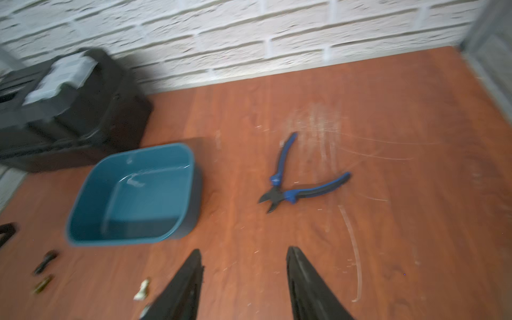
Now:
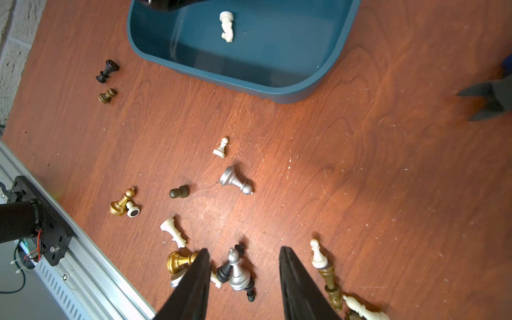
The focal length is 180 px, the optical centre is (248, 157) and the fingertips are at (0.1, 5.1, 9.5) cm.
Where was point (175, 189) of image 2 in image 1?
out of view
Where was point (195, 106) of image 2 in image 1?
[121, 265]
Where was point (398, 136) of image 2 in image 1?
[246, 233]
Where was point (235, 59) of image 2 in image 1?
[154, 219]
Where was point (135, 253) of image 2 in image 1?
out of view
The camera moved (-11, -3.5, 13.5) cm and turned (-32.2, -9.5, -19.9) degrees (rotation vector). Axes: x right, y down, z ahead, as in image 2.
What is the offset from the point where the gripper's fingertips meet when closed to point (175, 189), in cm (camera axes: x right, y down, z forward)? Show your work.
Match in image 1: out of view, so can't triangulate
Depth ≈ 23.7 cm
Right of the camera ≈ -9.6 cm
Down from the camera ≈ 3.9 cm
Offset = (right, down, depth) - fingertips = (-9.6, 3.9, 23.7) - (0.1, 5.1, 9.5) = (-9.7, -1.2, 14.2) cm
Between the fingers? no
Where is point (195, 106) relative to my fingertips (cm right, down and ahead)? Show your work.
Match in image 1: (121, 265)
Lens distortion: small
With the camera's turn undone = (121, 265) rotated by (32.2, 9.5, 19.9) degrees = (162, 116)
Disparity in x = 162 - 195 = -33 px
Pixels from centre = 162 - 248 = -86 px
Depth = (focal length · move right - pixels from centre · move ahead) / disparity = (180 · (-11) - (-86) · 13.5) / (-33) = (-1980 - (-1161)) / (-33) = -819 / (-33) = 24.8 cm
Right of the camera ≈ -7.3 cm
Down from the camera ≈ -6.6 cm
Offset = (right, down, depth) - fingertips = (-7.3, -6.6, 24.8) - (0.1, 5.1, 9.5) = (-7.4, -11.7, 15.3) cm
Between the fingers? no
